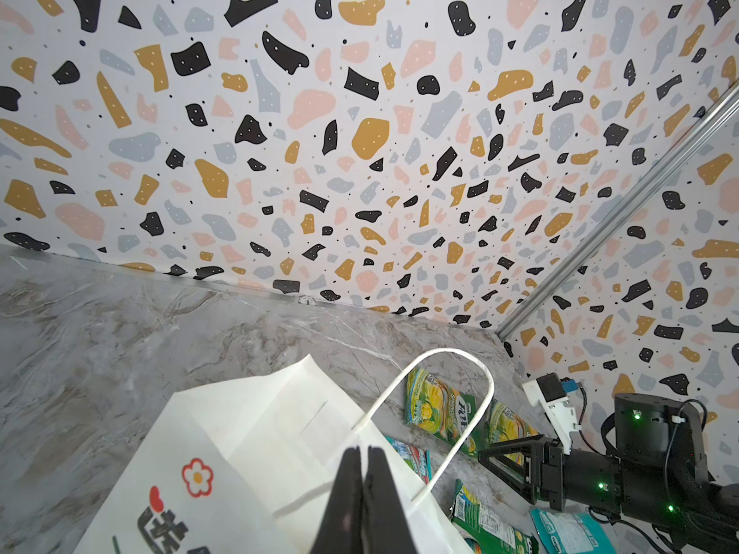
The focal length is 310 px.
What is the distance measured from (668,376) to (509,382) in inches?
11.96

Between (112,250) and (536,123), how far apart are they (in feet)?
2.495

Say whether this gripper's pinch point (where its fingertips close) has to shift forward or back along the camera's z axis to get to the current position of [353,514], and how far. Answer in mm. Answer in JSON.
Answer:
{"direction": "back", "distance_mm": 25}

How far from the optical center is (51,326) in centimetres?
40.8

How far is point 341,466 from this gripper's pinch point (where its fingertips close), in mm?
14

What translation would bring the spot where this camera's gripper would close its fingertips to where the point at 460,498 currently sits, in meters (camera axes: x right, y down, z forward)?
(0.144, 0.270, 0.379)

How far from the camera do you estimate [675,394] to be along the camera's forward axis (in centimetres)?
60.9

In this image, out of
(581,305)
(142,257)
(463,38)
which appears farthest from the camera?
(581,305)

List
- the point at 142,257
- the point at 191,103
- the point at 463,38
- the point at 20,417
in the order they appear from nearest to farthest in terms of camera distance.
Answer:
the point at 20,417, the point at 191,103, the point at 463,38, the point at 142,257

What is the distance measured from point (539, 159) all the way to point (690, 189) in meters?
0.339

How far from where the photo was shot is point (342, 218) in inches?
23.21

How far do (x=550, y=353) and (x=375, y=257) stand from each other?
55.4cm

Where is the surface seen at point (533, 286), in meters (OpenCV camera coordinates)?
(0.459, 0.028, 0.866)

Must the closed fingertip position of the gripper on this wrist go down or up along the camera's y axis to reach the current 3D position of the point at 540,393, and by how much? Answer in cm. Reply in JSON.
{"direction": "down", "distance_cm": 9.0}

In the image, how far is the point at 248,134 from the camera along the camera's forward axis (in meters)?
0.461

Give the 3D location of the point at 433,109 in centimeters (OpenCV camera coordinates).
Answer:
(10.2, -24.8, 50.6)

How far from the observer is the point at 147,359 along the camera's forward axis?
0.431 meters

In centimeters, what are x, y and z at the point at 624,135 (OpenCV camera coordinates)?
(50.0, -25.8, 62.2)

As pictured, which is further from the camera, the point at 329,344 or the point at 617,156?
the point at 617,156

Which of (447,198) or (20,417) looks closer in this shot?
(20,417)

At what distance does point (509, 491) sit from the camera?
1.778 feet

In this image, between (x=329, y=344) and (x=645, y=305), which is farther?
(x=645, y=305)

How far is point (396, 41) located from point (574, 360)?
772 mm

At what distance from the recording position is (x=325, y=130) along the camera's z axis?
0.485 m

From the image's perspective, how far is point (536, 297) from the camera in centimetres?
87.3

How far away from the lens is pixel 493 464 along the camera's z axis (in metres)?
0.406

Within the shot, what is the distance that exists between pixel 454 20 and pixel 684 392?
75.5 cm
